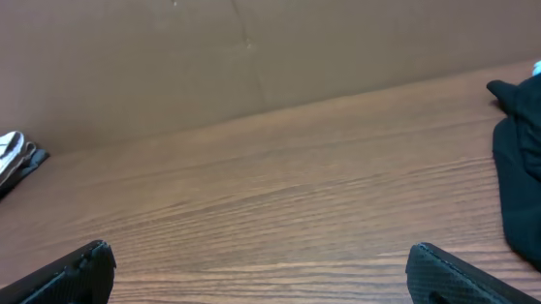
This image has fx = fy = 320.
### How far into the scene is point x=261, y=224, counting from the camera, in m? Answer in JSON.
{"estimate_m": 0.372}

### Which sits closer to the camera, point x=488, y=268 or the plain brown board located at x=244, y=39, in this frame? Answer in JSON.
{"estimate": "point x=488, y=268"}

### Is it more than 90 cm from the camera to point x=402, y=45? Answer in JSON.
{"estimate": false}

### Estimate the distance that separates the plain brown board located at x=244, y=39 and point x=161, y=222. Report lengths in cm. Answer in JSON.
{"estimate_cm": 35.4}

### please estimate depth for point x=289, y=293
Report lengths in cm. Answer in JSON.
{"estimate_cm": 28.7}

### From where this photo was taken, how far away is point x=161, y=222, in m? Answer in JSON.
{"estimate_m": 0.423}

